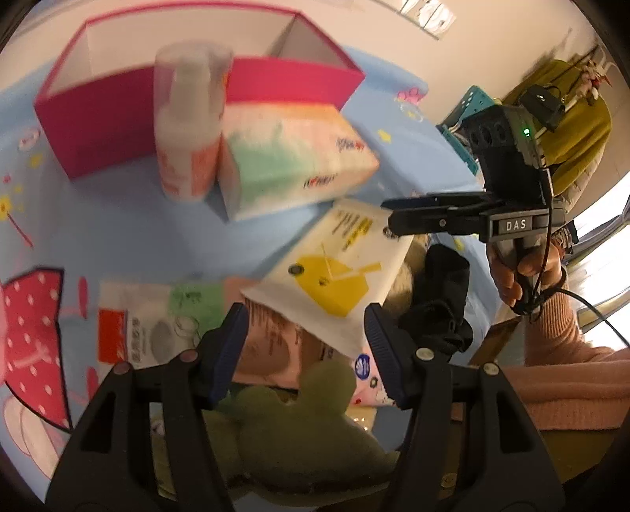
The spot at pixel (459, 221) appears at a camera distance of 141 mm.
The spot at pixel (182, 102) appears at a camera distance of 99 mm.
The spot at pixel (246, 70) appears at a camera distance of 138 mm.
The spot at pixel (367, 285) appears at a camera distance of 146 mm.
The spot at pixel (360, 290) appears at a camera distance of 144 mm.
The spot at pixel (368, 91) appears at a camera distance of 384 mm.
